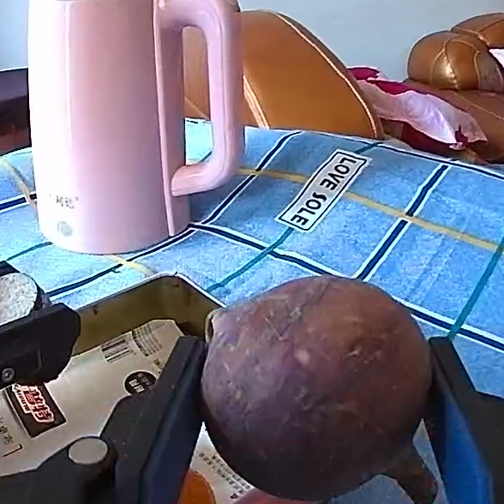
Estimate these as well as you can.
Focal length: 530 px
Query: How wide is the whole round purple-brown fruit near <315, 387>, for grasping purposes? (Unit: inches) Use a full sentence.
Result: To fit around the whole round purple-brown fruit near <315, 387>, the fingers should spread 1.8in.
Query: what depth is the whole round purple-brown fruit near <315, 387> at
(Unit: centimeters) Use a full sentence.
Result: The z-distance from the camera to the whole round purple-brown fruit near <315, 387> is 8.5cm.
